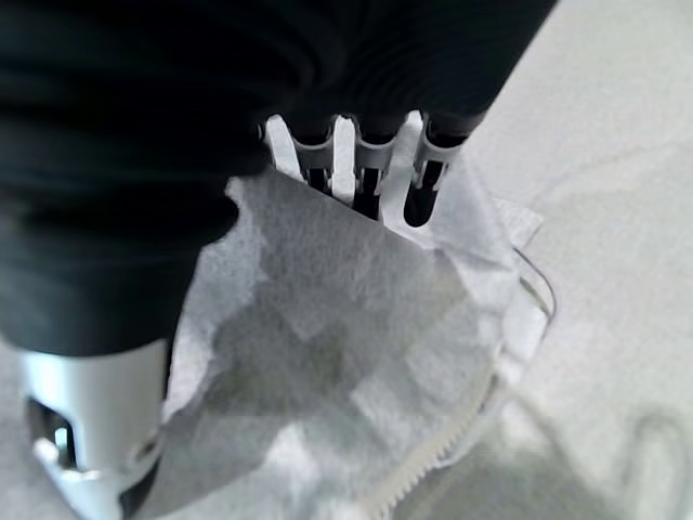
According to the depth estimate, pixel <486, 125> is 0.315 metres from the camera.
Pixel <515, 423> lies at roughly 0.201 metres from the camera.
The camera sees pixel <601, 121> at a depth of 0.314 metres.
